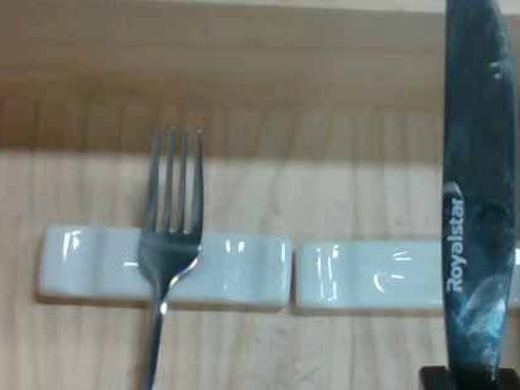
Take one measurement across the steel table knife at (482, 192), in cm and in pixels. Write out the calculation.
Real span ≈ 1.7 cm
Opposite edges: (443, 192), (518, 192)
Apparent span = 518 - 443 = 75 px
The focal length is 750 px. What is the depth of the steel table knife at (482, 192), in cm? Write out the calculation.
Depth = focal length × real span / apparent span = 750 × 1.7 / 75 = 17.0 cm
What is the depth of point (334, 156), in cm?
38.2
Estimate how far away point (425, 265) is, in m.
0.361
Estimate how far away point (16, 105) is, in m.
0.376
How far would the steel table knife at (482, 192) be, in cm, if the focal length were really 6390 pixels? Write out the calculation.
Depth = focal length × real span / apparent span = 6390 × 1.7 / 75 = 144.8 cm
